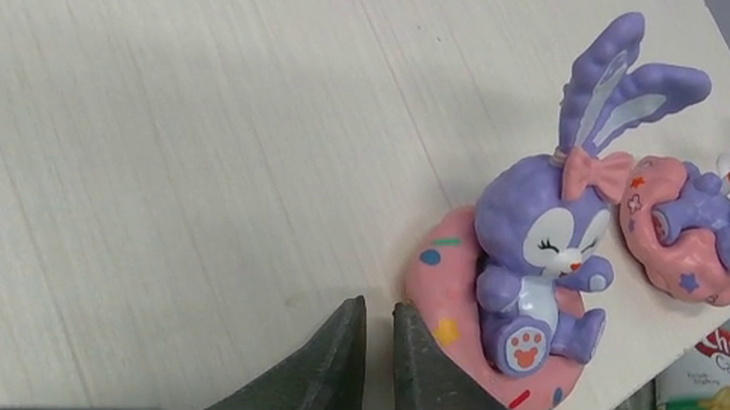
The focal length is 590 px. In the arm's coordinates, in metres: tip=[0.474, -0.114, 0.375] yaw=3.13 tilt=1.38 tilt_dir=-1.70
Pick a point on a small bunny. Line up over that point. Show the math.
Small bunny: at (543, 216)
Where the gripper would land: (362, 322)
Offset right in the picture ≈ 0.023 m
Offset up in the picture ≈ 0.018 m
Picture right, in the arm's axes = (cos(yaw), sin(yaw)) = (cos(3.13), sin(3.13)) = (-1.000, 0.012)
Picture up, in the arm's axes = (-sin(yaw), cos(yaw)) = (-0.012, -1.000)
Move = offset right × picture right + offset up × picture up = 0.023 × (-1.000, 0.012) + 0.018 × (-0.012, -1.000) = (-0.023, -0.018) m
Goal = tip + move = (0.474, -0.114) + (-0.023, -0.018) = (0.451, -0.132) m
Length of the move = √((-0.023)² + (-0.018)²) = 0.029 m
Lined up before the move (within 0.02 m)? 0.029 ≥ 0.02, so no
